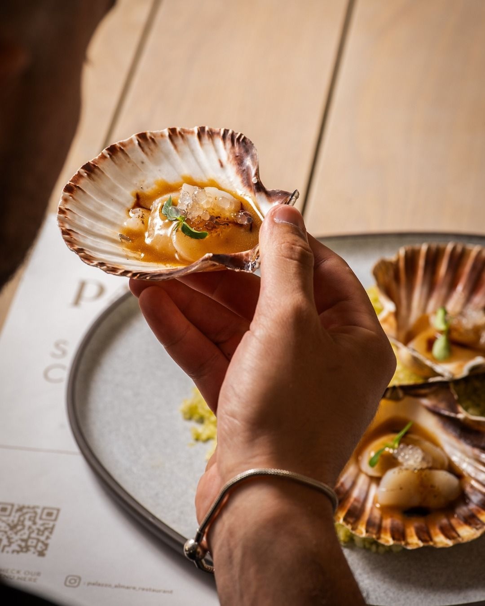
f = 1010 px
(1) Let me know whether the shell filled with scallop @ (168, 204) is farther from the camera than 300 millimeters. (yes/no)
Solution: yes
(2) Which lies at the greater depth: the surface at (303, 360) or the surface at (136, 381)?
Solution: The surface at (136, 381) is further away.
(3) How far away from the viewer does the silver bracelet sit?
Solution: Roughly 467 millimeters from the viewpoint.
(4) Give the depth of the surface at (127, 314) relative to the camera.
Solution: Its depth is about 692 millimeters.
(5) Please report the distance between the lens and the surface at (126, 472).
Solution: Depth: 612 millimeters.
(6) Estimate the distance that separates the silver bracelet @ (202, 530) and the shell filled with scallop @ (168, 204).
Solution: Estimated: 166 millimeters.
